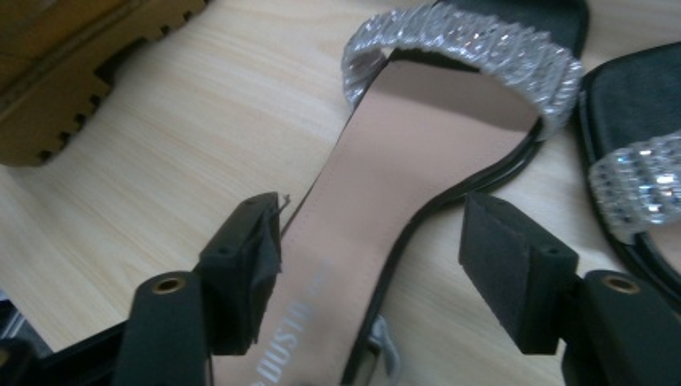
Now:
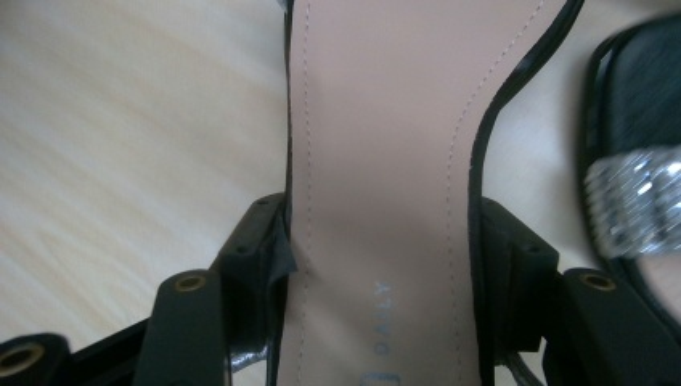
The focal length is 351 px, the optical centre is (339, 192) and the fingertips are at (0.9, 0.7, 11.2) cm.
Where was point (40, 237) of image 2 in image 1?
[120, 268]
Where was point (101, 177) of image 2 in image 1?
[179, 215]
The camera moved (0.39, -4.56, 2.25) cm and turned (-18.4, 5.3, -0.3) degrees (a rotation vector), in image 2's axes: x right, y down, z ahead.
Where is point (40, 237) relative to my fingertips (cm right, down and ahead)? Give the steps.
In image 1: (120, 268)
Lens distortion: small
Without the rotation = (120, 268) rotated by (18.4, -5.3, 0.3) degrees = (76, 154)
Parallax in y = 154 - 237 = -83 px
Pixels from centre = 154 - 192 = -38 px
Depth = (focal length * move down - pixels from centre * move ahead) / parallax = (351 * (-4.56) - (-38) * 2.25) / (-83) = (-1600.56 - (-85.5)) / (-83) = -1515.06 / (-83) = 18.3 cm
Right of the camera ≈ -15.8 cm
Down from the camera ≈ 2.3 cm
Offset = (right, down, depth) - fingertips = (-15.8, 2.3, 18.3) - (0.9, 0.7, 11.2) = (-16.7, 1.6, 7.1) cm
Between the fingers? no
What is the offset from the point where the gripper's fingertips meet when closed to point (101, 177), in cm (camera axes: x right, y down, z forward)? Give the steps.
In image 1: (179, 215)
Lens distortion: small
Without the rotation = (179, 215) rotated by (18.4, -5.3, 0.3) degrees = (132, 97)
Parallax in y = 97 - 177 = -80 px
Pixels from centre = 97 - 192 = -95 px
Depth = (focal length * move down - pixels from centre * move ahead) / parallax = (351 * (-4.56) - (-95) * 2.25) / (-80) = (-1600.56 - (-213.75)) / (-80) = -1386.81 / (-80) = 17.3 cm
Right of the camera = (x - centre x) * depth / focal length = (101 - 339) * 17.3 / 351 = -11.7 cm
Down from the camera = (y - centre y) * depth / focal length = (177 - 192) * 17.3 / 351 = -0.7 cm
Offset = (right, down, depth) - fingertips = (-11.7, -0.7, 17.3) - (0.9, 0.7, 11.2) = (-12.6, -1.4, 6.1) cm
Between the fingers? no
